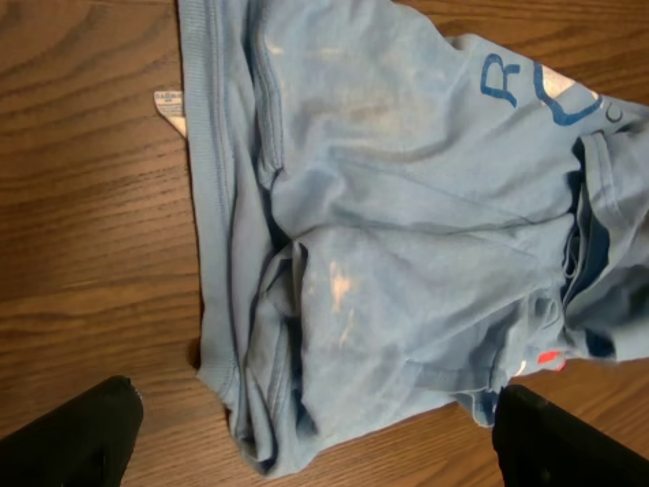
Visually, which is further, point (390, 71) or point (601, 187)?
point (601, 187)

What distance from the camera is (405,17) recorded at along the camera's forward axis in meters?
0.227

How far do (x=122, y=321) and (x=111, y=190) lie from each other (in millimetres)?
62

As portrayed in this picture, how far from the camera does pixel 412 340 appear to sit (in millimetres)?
261

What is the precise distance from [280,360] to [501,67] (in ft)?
0.690

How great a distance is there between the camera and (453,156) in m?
0.259

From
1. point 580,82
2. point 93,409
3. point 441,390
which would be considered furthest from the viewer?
point 580,82

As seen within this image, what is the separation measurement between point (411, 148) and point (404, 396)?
145 millimetres

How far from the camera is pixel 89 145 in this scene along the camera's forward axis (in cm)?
19.4

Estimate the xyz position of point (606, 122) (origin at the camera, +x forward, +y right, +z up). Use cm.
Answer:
(30.6, 19.4, 8.4)

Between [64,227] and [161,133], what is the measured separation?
0.060m

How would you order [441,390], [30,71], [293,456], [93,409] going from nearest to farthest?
[93,409]
[30,71]
[293,456]
[441,390]

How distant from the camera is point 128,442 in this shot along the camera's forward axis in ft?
0.303

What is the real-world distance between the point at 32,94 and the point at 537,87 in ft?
0.899

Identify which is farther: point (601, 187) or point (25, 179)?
point (601, 187)

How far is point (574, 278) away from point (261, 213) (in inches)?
9.05

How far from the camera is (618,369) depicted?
369 mm

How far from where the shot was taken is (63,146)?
0.190 meters

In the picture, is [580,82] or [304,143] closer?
[304,143]

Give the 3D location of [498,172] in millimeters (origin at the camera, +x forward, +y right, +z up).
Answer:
(280, 109, 45)

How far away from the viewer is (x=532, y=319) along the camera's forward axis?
290 millimetres

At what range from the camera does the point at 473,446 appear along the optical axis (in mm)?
312

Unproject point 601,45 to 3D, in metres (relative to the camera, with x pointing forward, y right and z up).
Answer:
(0.314, 0.197, 0.141)
